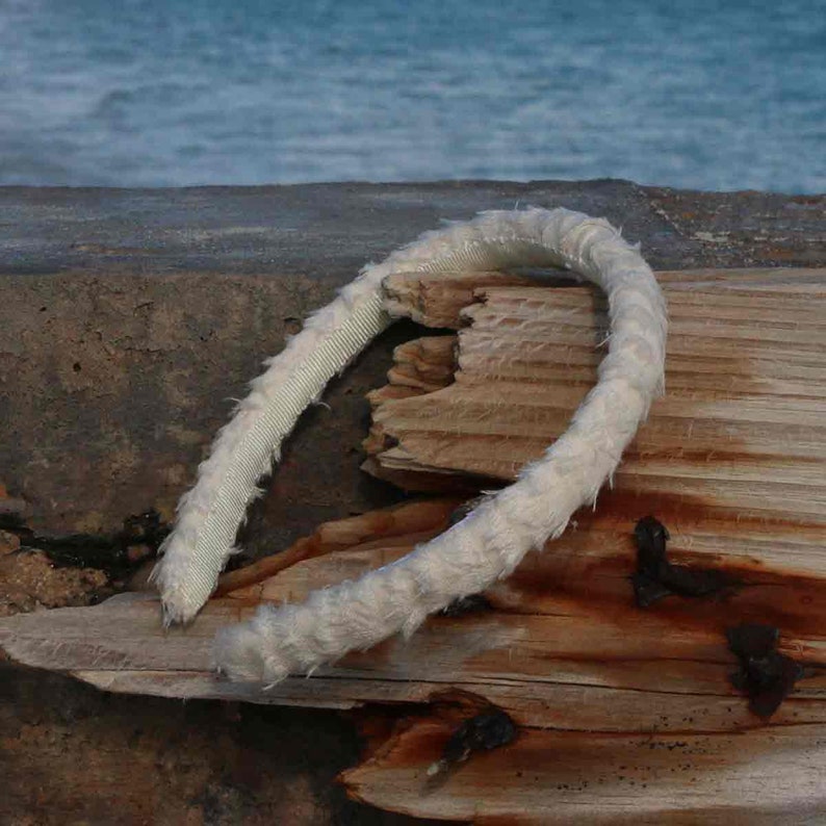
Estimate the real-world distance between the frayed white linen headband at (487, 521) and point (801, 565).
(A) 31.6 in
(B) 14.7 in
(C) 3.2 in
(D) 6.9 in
C
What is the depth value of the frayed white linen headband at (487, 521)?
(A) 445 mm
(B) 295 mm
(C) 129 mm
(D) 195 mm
A
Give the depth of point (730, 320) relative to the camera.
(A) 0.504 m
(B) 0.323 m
A
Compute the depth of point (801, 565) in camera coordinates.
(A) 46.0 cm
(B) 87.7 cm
A
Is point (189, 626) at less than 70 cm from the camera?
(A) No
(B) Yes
B
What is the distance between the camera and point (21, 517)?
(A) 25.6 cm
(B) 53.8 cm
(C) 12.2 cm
B
